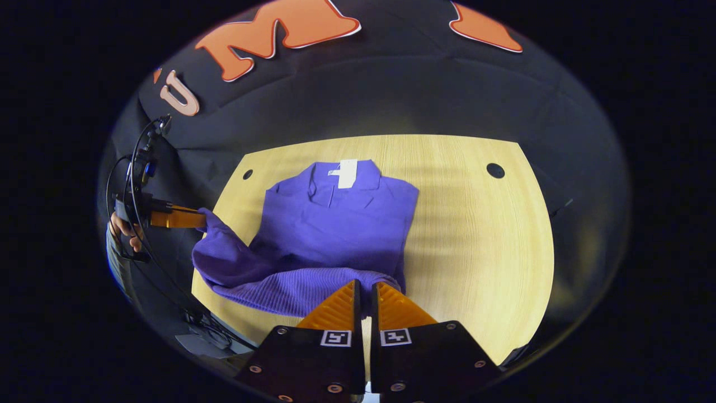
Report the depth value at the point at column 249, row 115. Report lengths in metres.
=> 0.42 metres.
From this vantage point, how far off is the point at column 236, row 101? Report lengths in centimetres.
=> 34 centimetres.
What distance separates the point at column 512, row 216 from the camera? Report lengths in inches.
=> 12 inches.
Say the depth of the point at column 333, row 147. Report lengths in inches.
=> 22 inches.
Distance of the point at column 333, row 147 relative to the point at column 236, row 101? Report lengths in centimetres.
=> 37 centimetres.
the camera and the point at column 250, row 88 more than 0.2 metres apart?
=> Yes.
